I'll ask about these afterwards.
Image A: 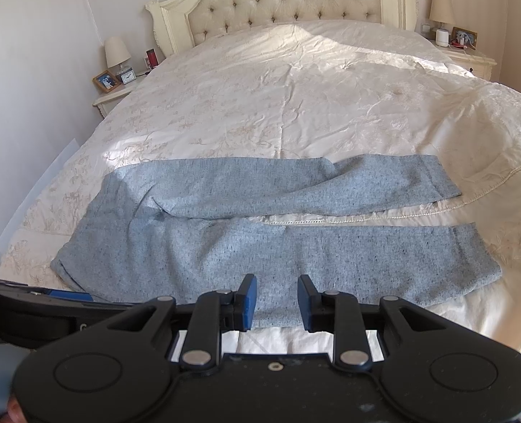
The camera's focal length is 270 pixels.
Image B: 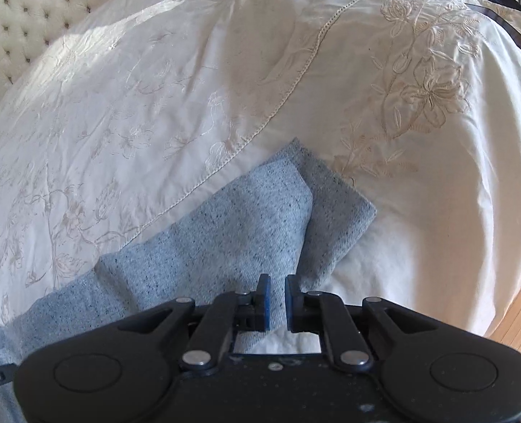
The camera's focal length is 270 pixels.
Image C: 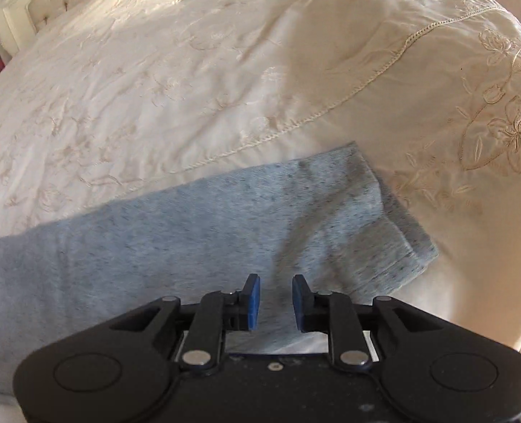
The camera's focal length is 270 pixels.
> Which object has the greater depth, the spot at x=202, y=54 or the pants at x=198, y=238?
The spot at x=202, y=54.
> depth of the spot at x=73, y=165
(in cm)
About 26.9 centimetres.
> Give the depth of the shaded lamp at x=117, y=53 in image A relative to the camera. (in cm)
About 161.9 centimetres.
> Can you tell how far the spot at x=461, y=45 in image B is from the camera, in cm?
About 14.1 centimetres.
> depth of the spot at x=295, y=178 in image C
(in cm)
About 20.1 centimetres.
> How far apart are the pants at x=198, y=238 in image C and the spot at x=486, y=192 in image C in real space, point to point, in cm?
About 21.6 centimetres.
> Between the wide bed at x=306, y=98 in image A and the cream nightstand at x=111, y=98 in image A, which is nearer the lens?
The wide bed.
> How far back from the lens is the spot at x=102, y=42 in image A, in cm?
About 164.1 centimetres.
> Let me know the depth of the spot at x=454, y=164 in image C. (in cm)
About 15.7 centimetres.
